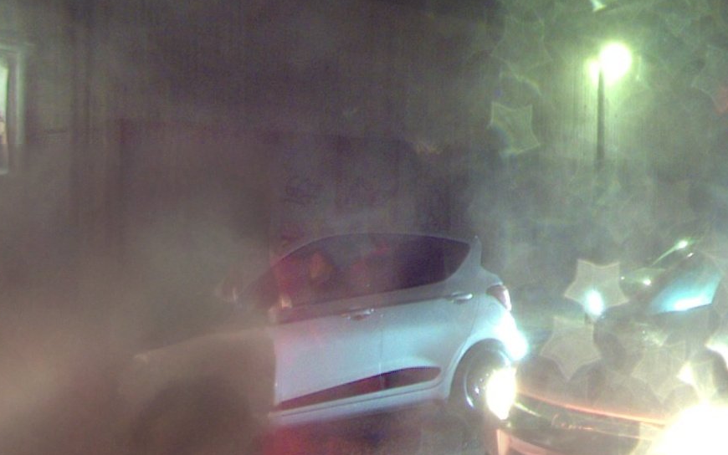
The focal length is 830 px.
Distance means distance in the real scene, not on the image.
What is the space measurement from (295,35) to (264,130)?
1445 millimetres

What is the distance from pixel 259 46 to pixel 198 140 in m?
1.59

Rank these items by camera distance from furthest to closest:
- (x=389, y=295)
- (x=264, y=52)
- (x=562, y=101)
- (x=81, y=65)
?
(x=562, y=101) > (x=264, y=52) > (x=81, y=65) > (x=389, y=295)

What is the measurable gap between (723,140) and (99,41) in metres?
13.8

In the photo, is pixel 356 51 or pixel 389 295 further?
pixel 356 51

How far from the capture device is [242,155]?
39.5ft

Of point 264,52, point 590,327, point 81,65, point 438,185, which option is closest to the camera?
point 590,327

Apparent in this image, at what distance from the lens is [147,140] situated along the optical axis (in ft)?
37.2

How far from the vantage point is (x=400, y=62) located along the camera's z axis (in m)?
13.5

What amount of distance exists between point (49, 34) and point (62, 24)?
0.65 ft

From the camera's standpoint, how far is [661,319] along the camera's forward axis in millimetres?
4383

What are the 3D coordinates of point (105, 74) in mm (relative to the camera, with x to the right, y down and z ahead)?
(-3178, -1859, 11100)

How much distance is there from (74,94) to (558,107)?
27.9 ft

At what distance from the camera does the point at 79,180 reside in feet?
36.0

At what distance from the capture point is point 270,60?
40.1ft

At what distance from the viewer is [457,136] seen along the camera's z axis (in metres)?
14.1

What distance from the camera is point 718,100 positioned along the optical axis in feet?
60.1

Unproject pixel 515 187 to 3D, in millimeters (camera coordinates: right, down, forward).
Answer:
(2748, -697, 14853)

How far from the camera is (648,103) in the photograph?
55.6 feet

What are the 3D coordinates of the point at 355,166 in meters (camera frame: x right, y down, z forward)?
(-0.10, -0.91, 13.03)

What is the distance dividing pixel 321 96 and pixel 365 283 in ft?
23.6

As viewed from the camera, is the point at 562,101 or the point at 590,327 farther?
the point at 562,101

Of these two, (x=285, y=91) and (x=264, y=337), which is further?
(x=285, y=91)
